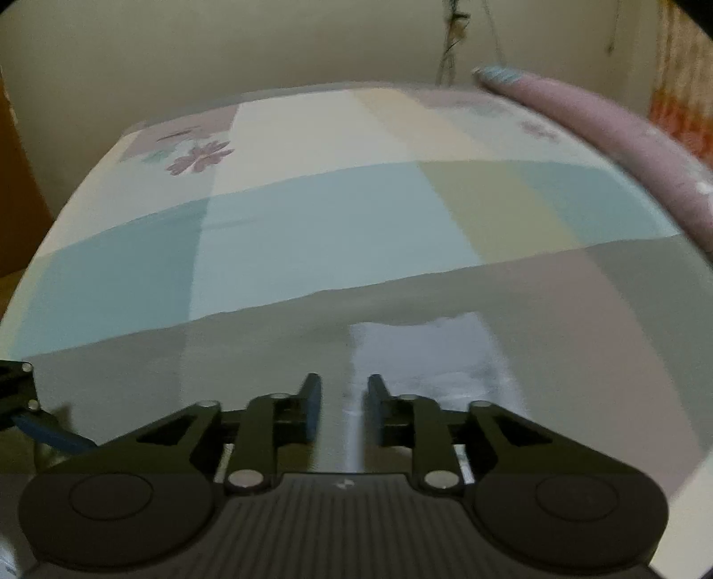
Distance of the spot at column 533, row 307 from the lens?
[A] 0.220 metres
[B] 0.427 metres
[A] 0.220 metres

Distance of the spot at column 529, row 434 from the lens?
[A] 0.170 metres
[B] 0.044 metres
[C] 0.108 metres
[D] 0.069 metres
[D] 0.069 metres

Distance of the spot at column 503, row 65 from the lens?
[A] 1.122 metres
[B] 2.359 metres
[A] 1.122 metres

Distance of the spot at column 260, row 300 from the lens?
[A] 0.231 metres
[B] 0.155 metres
[A] 0.231 metres

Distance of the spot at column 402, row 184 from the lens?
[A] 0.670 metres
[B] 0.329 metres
[B] 0.329 metres

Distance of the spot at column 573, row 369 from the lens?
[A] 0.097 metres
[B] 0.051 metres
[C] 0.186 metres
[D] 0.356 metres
[C] 0.186 metres

